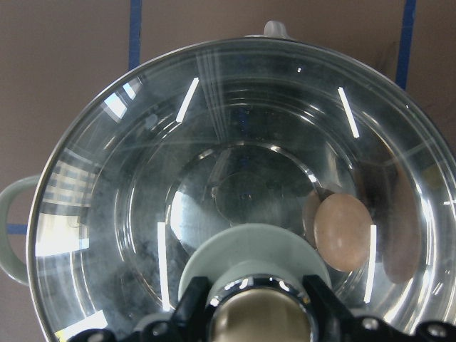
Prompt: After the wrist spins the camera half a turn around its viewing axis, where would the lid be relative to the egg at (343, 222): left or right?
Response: right

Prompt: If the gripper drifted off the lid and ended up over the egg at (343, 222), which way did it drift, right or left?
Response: right

